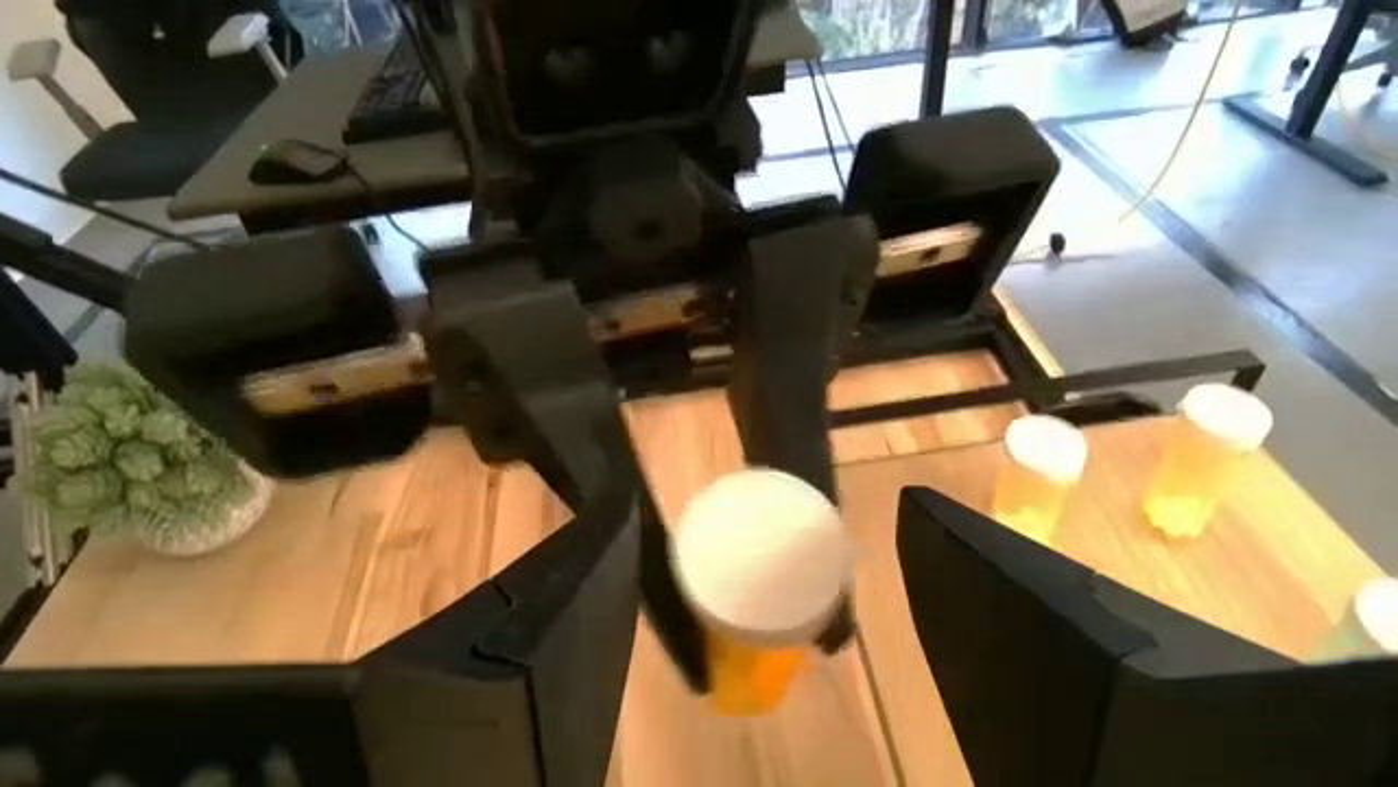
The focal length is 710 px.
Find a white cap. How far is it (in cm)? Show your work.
Position in the image: (759, 547)
Edges: (682, 518), (842, 591)
Size in pixels = √((842 - 682)² + (591 - 518)²) = 176 px
Actual size ≈ 2.7 cm
Distance = focal length · actual size / size in pixels = 710 · 2.7 / 176 = 10.9 cm
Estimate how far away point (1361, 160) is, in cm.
240.8
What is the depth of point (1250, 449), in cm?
24.3
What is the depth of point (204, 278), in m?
0.13
